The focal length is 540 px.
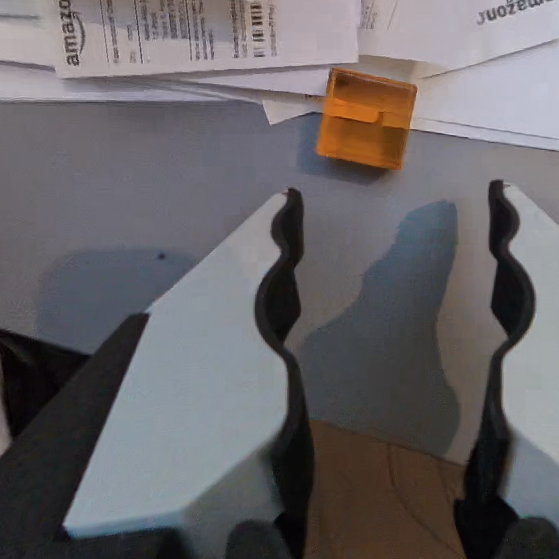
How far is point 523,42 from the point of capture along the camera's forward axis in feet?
0.508

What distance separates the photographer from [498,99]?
16.1cm

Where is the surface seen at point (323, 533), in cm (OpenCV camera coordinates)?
(2.3, 10.4, 23.6)

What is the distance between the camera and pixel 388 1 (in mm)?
145

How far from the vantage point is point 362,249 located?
17.6cm

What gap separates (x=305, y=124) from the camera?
17.5 cm

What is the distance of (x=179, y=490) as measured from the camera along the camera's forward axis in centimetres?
7.2

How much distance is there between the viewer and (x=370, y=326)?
178mm

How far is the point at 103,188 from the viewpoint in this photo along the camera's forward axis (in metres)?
0.188

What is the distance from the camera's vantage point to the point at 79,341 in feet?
0.639
